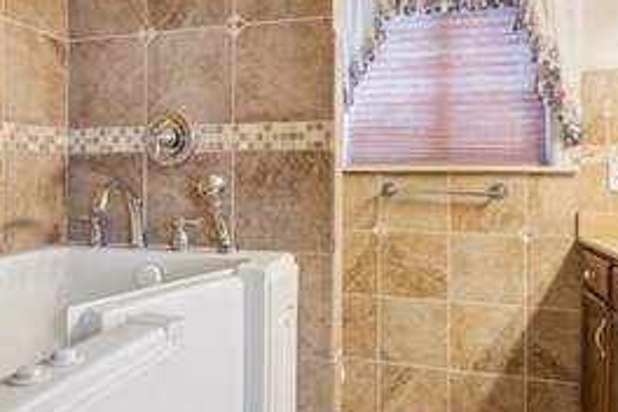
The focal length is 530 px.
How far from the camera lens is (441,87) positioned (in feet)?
7.65

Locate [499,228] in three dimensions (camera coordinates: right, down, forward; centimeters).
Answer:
(74, 7, 229)

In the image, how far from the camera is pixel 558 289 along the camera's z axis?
89.4 inches

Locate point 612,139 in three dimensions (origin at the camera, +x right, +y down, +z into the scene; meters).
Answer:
(1.15, -0.28, 2.23)

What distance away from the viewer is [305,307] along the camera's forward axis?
1525mm

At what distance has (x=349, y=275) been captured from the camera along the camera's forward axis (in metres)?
2.40

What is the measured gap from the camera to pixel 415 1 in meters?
2.26

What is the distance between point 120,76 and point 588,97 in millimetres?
1813

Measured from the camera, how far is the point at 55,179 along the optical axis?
5.39 ft

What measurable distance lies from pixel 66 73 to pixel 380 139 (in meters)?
1.35

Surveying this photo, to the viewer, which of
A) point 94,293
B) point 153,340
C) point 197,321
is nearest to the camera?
point 153,340

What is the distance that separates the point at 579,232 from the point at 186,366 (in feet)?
5.82

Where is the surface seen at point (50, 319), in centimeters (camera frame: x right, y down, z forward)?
(-76, 32, 147)

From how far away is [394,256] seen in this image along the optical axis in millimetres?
2370

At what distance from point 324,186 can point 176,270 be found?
1.55 feet

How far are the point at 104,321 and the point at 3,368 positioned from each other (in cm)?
73

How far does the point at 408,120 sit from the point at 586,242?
808 millimetres

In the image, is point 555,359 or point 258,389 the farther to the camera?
point 555,359

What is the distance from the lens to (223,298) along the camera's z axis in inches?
45.4

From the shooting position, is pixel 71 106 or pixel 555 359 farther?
pixel 555 359

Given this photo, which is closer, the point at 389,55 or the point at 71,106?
the point at 71,106

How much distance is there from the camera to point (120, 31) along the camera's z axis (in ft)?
5.23

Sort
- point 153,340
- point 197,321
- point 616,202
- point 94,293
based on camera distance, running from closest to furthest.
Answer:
1. point 153,340
2. point 197,321
3. point 94,293
4. point 616,202
